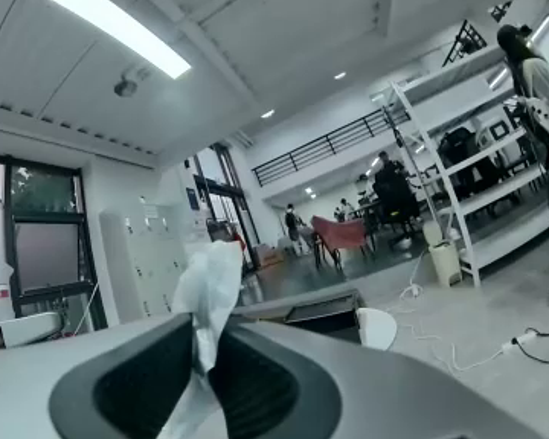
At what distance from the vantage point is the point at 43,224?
170.3 centimetres

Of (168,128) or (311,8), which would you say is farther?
(168,128)

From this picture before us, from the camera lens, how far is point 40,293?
149.4 centimetres

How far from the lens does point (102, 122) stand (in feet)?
6.79

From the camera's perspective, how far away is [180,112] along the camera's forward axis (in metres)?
2.60

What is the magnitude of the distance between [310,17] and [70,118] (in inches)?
113.56

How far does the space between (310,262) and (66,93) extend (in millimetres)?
5055

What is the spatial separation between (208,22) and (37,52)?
60.06 inches

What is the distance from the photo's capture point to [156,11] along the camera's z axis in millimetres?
1209

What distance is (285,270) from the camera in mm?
5052

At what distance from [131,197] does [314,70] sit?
9.931 feet

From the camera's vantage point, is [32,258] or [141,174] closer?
[32,258]

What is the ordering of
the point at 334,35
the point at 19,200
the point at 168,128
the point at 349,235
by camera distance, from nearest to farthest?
the point at 19,200
the point at 334,35
the point at 168,128
the point at 349,235

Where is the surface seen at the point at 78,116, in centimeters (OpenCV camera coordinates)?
(-210.5, -114.9, 176.6)

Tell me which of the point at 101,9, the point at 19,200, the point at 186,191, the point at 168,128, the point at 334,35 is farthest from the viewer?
the point at 186,191

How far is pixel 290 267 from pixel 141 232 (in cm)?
363.8

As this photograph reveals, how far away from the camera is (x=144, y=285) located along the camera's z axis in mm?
2039

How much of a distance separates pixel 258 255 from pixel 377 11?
598.9 cm

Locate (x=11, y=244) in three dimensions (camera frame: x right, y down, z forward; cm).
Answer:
(-241.5, 34.0, 126.1)

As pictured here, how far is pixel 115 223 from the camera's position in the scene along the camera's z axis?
79.98 inches

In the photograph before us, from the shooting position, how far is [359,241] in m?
3.48

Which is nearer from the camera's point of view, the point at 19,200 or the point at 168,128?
the point at 19,200

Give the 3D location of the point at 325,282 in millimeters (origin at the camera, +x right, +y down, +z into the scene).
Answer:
(676, 812, 3097)
